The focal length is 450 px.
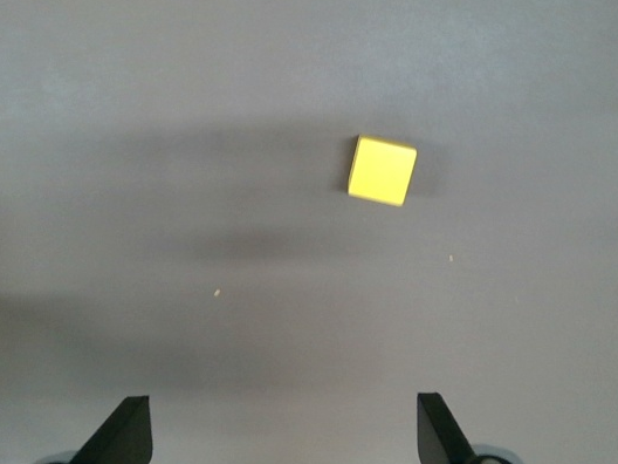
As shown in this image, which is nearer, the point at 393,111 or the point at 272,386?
the point at 393,111

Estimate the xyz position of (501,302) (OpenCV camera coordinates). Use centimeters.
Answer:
(19.8, 7.3, 46.2)

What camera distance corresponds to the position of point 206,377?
1.707ft

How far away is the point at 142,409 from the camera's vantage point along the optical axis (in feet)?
0.48

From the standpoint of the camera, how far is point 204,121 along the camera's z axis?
0.44 meters

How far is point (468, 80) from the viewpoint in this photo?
407 millimetres

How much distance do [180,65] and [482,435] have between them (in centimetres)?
50.8

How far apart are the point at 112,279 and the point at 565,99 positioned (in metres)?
0.49

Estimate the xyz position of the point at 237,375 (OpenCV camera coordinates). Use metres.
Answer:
(-0.082, 0.164, 0.515)

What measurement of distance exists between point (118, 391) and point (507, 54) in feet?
1.80

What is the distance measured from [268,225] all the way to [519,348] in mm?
294

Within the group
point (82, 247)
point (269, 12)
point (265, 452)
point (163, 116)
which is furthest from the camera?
point (265, 452)

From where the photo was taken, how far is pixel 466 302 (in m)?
0.47

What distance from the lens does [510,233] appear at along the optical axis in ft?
1.45

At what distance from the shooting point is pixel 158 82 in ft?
1.42

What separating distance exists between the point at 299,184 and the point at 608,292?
0.33m

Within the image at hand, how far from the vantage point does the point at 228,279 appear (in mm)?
483

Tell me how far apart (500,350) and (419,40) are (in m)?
0.32

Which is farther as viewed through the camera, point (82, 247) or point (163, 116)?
point (82, 247)

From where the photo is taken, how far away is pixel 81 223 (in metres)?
0.48

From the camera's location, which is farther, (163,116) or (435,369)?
(435,369)

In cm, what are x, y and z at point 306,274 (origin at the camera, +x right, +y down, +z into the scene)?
(-0.3, 4.5, 47.4)

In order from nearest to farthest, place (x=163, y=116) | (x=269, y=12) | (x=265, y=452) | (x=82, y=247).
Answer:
(x=269, y=12) < (x=163, y=116) < (x=82, y=247) < (x=265, y=452)
